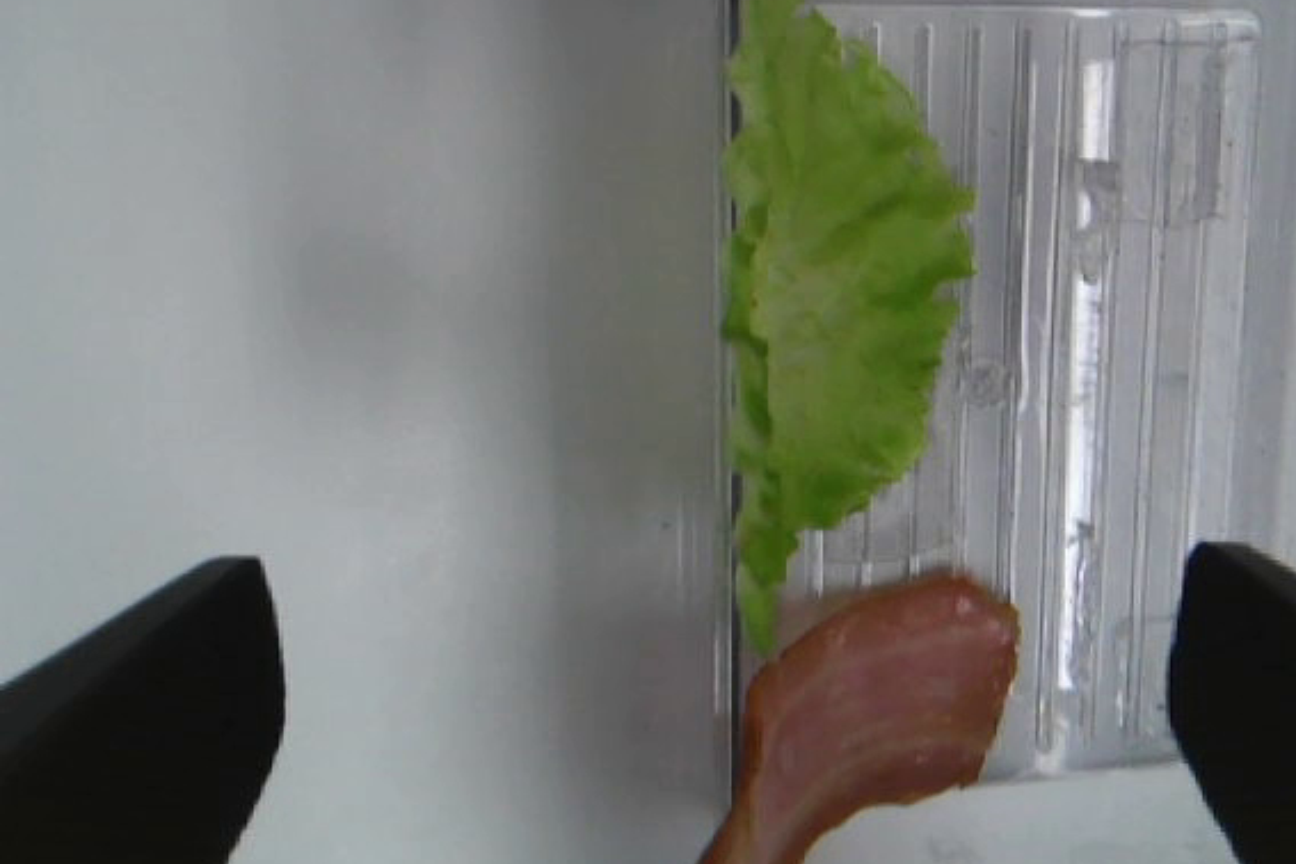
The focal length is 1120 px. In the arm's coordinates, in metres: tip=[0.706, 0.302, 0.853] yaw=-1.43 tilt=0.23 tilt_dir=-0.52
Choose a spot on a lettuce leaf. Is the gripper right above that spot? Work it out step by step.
Lettuce leaf: pixel (851, 245)
Spot straight below the gripper: (636, 384)
Gap right in the picture ~ 0.043 m
Gap up in the picture ~ 0.029 m
Picture right, in the arm's axes = (cos(yaw), sin(yaw)) = (cos(-1.43), sin(-1.43)) = (0.140, -0.990)
Picture up, in the arm's axes = (-sin(yaw), cos(yaw)) = (0.990, 0.140)
Move = gap right * picture right + gap up * picture up = 0.043 * (0.140, -0.990) + 0.029 * (0.990, 0.140) = (0.035, -0.039) m
New position = tip + move = (0.706, 0.302) + (0.035, -0.039) = (0.741, 0.263) m
Distance to move = sqrt(0.035**2 + (-0.039)**2) = 0.052 m
Lined up (within 0.02 m)? 0.052 >= 0.02, so no
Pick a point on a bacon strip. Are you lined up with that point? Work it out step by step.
Bacon strip: pixel (881, 705)
Spot straight below the gripper: (636, 384)
Gap right in the picture ~ 0.053 m
Gap up in the picture ~ -0.071 m
Picture right, in the arm's axes = (cos(yaw), sin(yaw)) = (cos(-1.43), sin(-1.43)) = (0.140, -0.990)
Picture up, in the arm's axes = (-sin(yaw), cos(yaw)) = (0.990, 0.140)
Move = gap right * picture right + gap up * picture up = 0.053 * (0.140, -0.990) + (-0.071) * (0.990, 0.140) = (-0.063, -0.062) m
New position = tip + move = (0.706, 0.302) + (-0.063, -0.062) = (0.643, 0.240) m
Distance to move = sqrt((-0.063)**2 + (-0.062)**2) = 0.088 m
Lined up (within 0.02 m)? 0.088 >= 0.02, so no
